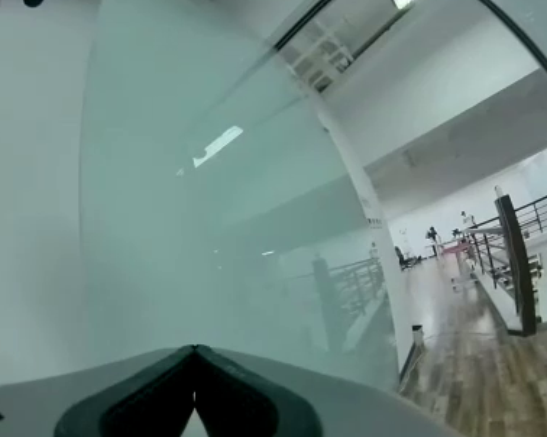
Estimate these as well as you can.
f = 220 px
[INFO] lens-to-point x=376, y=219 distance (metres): 2.10
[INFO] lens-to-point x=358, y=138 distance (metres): 2.55
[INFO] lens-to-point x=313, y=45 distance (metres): 2.08
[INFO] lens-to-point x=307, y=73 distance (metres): 2.41
